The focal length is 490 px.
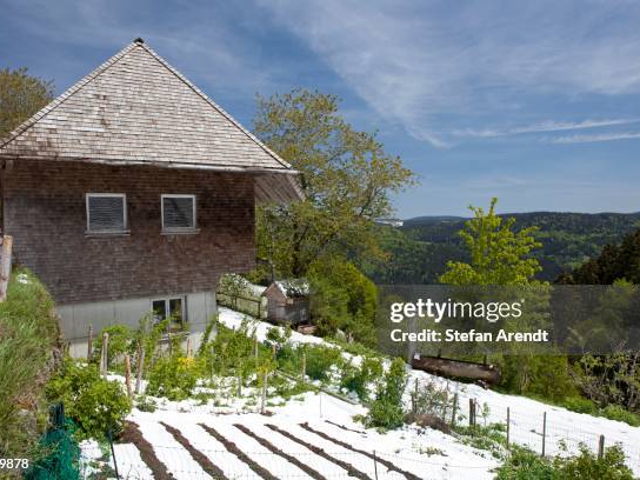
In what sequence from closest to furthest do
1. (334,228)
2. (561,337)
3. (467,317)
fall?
(467,317)
(334,228)
(561,337)

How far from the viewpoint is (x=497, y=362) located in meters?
24.5

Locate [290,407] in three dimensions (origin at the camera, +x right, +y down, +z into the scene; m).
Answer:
(-0.78, 4.33, 12.60)

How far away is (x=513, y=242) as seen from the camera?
25363 mm

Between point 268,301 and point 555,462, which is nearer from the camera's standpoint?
point 555,462

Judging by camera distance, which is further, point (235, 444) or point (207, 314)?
point (207, 314)

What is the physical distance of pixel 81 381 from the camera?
26.8 ft

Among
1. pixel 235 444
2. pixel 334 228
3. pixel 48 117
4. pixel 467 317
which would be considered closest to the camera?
pixel 235 444

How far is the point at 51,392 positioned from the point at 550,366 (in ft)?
77.9

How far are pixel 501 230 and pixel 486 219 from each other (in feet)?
3.48

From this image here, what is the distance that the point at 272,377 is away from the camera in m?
14.3

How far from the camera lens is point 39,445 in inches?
181

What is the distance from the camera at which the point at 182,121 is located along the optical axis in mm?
14471

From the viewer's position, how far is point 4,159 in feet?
38.3

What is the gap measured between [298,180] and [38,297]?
8.97 metres

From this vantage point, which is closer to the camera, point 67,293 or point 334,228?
point 67,293

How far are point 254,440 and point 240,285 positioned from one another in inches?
912

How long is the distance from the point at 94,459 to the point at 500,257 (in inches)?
839

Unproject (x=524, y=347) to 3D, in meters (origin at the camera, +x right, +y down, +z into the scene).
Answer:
(10.14, 5.35, 24.48)

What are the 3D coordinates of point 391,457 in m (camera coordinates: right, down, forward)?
(1.41, 4.32, 9.75)

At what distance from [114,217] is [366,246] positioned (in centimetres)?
2168

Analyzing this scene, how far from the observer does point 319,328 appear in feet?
93.3

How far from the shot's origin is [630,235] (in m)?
59.6
